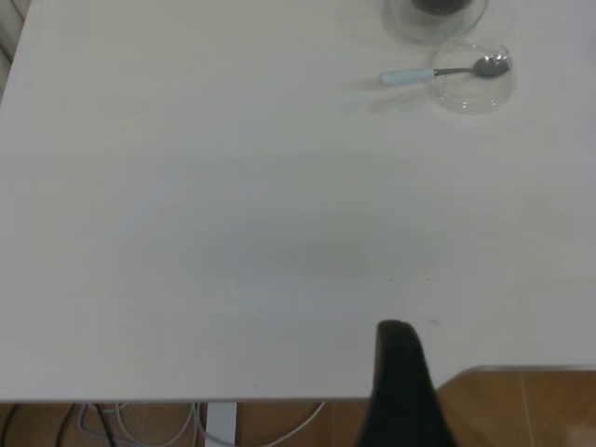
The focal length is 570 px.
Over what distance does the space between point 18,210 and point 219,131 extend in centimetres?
19.3

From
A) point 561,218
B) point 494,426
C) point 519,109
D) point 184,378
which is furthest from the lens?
point 494,426

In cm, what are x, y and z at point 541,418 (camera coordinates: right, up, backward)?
(44.6, -35.5, -108.5)

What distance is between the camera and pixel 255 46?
1.952ft

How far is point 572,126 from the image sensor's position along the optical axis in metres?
0.54

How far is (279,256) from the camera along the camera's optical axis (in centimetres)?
49.0

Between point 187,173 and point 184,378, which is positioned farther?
point 187,173

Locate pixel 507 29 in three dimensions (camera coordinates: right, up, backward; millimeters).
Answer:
(211, 208, -596)

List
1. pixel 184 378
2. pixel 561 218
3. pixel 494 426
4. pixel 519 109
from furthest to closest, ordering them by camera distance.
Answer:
pixel 494 426 → pixel 519 109 → pixel 561 218 → pixel 184 378

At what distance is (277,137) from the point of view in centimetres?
54.6

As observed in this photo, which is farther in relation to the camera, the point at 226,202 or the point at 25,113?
the point at 25,113

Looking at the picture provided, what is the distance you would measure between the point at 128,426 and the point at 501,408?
729 mm

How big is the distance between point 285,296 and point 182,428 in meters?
0.78

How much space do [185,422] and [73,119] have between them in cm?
76.2

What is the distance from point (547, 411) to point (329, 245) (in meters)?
0.81

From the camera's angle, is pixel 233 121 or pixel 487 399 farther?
pixel 487 399

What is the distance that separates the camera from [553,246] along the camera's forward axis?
0.49 meters

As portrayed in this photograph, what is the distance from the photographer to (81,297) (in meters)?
0.48

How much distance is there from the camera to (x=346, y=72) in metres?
0.58

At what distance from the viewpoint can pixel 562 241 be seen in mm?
492

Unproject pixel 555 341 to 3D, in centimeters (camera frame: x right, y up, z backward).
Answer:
(19.7, -8.8, -45.3)

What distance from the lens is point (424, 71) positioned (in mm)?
575

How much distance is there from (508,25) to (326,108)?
0.708ft
